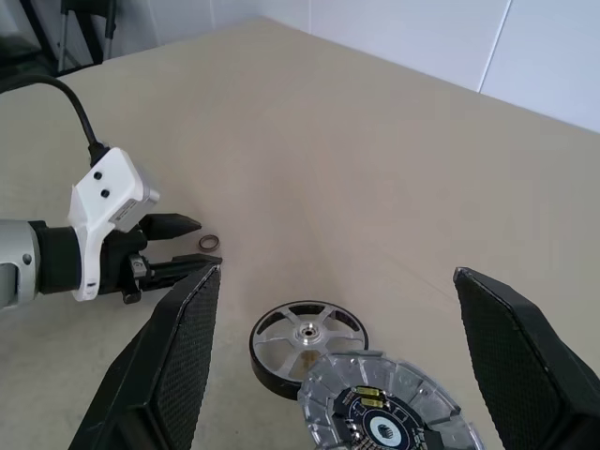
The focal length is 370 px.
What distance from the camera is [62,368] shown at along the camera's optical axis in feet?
0.85

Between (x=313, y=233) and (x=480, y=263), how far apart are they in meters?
0.15

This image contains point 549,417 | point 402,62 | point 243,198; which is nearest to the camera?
point 549,417

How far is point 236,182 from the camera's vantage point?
420mm

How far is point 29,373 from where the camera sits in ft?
0.85

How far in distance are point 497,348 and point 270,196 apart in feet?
1.10

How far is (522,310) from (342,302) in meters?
0.23

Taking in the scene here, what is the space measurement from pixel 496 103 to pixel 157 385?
649 millimetres

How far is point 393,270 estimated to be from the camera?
0.32 meters

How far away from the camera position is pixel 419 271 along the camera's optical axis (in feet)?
1.06

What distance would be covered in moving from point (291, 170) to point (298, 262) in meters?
0.14

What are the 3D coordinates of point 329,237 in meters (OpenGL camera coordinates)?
(0.032, -0.012, -0.356)

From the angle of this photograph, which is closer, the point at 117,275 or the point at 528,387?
the point at 528,387

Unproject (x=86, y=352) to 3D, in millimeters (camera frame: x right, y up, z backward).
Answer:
(-154, -94, -269)

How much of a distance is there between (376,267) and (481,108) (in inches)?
15.06

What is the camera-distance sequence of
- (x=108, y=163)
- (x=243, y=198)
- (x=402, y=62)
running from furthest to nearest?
1. (x=402, y=62)
2. (x=243, y=198)
3. (x=108, y=163)

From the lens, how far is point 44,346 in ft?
0.89

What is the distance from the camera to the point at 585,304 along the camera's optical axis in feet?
0.96

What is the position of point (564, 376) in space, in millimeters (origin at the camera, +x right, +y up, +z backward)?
(47, -26, -64)

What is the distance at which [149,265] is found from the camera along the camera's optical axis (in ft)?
0.92

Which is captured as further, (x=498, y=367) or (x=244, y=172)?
(x=244, y=172)

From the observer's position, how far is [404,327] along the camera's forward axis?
0.910 feet

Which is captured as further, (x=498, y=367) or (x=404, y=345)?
(x=404, y=345)
